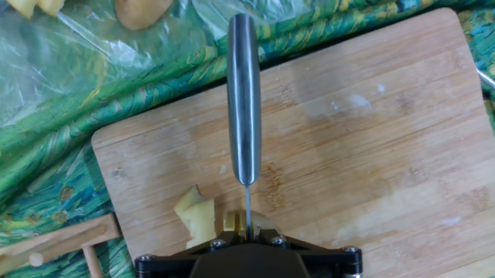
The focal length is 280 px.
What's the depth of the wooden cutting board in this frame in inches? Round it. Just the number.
11
